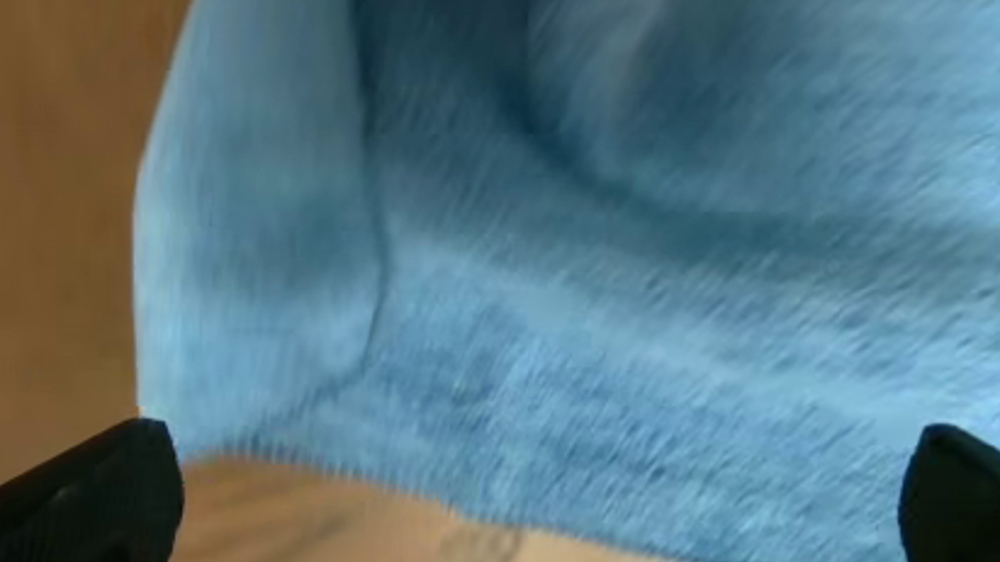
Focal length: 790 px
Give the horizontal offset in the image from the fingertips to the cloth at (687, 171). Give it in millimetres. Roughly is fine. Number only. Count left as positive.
-34

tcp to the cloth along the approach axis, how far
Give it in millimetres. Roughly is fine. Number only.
86

